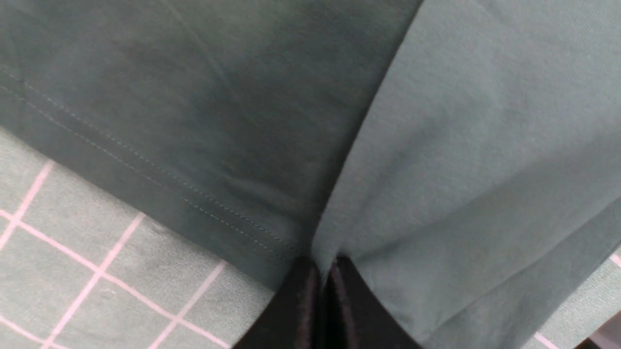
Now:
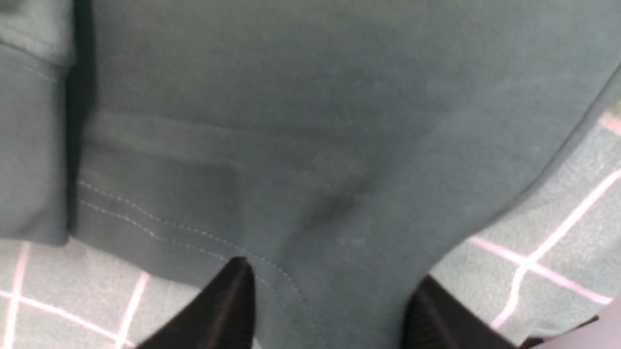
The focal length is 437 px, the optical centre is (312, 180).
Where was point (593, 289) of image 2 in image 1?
out of view
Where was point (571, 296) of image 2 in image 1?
out of view
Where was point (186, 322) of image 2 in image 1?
on the gripper
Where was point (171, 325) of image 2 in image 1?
on the gripper
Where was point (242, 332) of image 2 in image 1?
on the gripper
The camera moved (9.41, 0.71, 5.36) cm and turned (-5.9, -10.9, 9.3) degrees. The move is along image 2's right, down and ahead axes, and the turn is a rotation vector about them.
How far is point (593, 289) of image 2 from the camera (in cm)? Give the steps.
In image 1: out of view, so can't triangulate
Depth ≈ 12.2 cm
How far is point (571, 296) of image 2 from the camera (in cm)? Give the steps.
In image 1: out of view, so can't triangulate
Depth ≈ 12.4 cm
